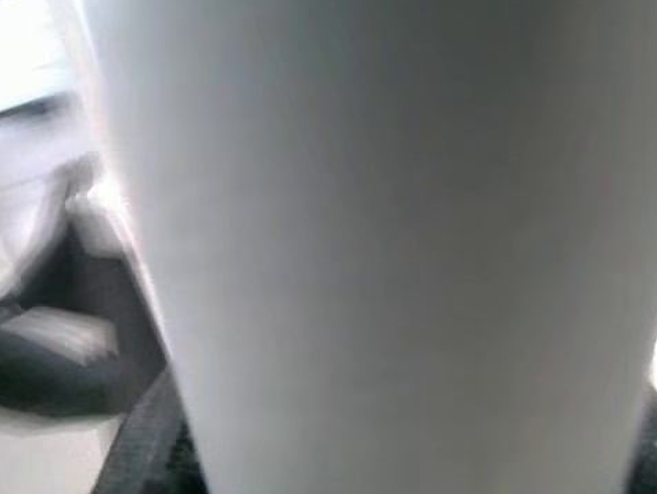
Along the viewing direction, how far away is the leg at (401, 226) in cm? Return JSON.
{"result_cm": 4.6}

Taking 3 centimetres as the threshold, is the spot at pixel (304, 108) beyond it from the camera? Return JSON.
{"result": true}

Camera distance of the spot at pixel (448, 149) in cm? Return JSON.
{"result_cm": 4.3}

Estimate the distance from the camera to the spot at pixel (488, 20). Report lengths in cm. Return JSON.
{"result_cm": 3.9}

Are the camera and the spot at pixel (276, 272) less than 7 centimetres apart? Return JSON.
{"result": true}

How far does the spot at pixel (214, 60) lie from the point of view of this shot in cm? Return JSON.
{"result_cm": 4.1}

